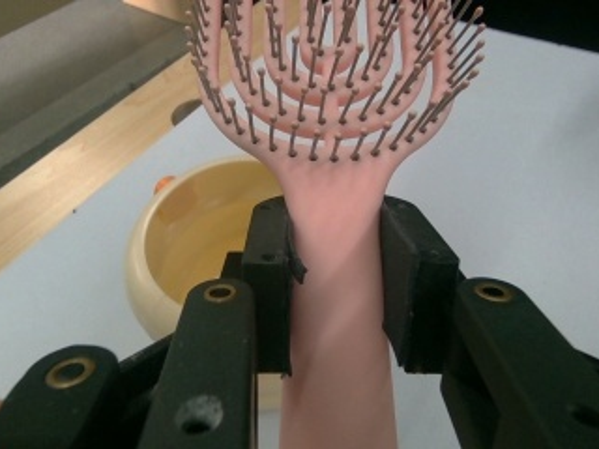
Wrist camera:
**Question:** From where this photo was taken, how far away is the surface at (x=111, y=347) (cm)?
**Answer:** 24.2 centimetres, roughly.

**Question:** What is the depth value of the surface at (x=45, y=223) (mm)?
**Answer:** The surface at (x=45, y=223) sits about 324 millimetres away.

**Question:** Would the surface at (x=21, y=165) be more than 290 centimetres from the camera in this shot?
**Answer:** no

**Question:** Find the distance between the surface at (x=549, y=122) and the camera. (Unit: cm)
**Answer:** Depth: 33.9 centimetres.

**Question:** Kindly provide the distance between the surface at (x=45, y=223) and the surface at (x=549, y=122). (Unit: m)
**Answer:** roughly 0.422 metres

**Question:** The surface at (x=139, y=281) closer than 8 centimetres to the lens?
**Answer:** no

